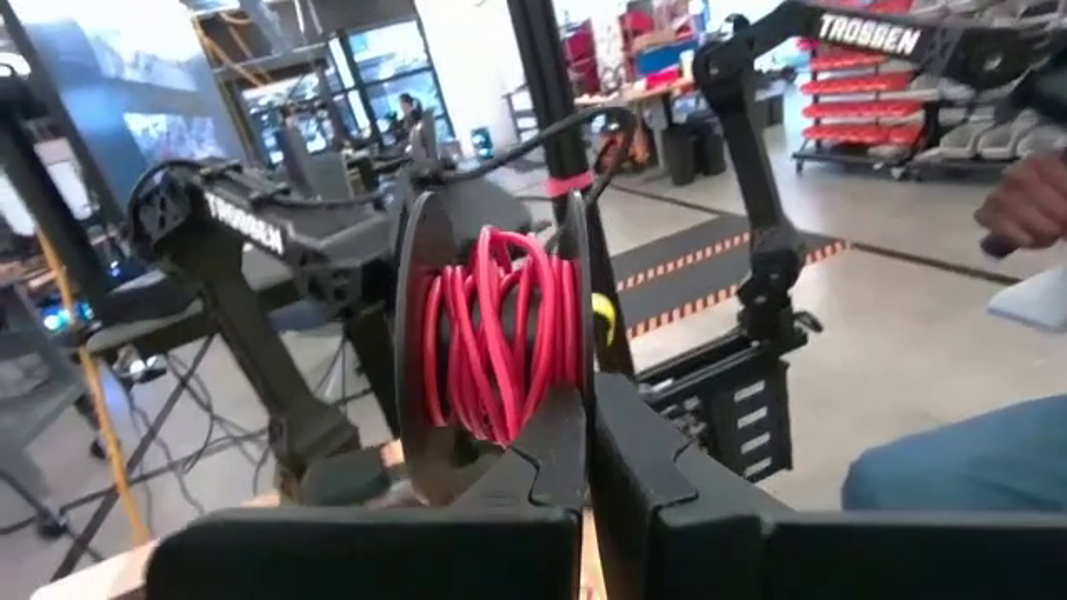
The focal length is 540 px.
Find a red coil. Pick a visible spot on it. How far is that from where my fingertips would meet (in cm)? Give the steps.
Where the fingertips would meet: pixel (587, 399), depth ≈ 11.0 cm
Red coil: pixel (494, 397), depth ≈ 11.7 cm
Forward = object depth - fingertip depth = 11.7 - 11.0 = 0.7 cm
Right of the fingertips ≈ -2.0 cm
Down from the fingertips ≈ 0.1 cm
Straight-line distance = √(forward² + right² + down²) = √(0.7² + (-2.0)² + 0.1²) = 2.1 cm
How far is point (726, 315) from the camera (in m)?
2.335
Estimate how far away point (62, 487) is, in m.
2.441
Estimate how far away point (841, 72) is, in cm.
335.8
